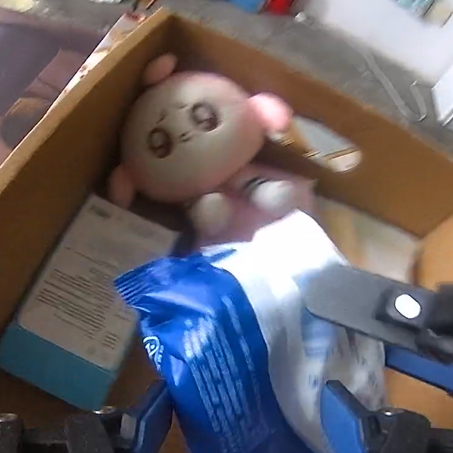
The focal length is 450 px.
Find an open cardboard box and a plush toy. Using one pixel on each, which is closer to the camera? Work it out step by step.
Open cardboard box: pixel (1, 187), depth ≈ 17.9 cm
Plush toy: pixel (182, 138), depth ≈ 28.1 cm
Depths: 17.9 < 28.1
Closer: open cardboard box
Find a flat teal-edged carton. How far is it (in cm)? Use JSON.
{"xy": [74, 314], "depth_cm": 25.5}
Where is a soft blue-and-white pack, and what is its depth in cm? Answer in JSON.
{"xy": [219, 356], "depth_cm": 13.5}
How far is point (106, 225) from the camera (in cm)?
29.0
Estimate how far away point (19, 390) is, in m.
0.24
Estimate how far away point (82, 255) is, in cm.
27.4
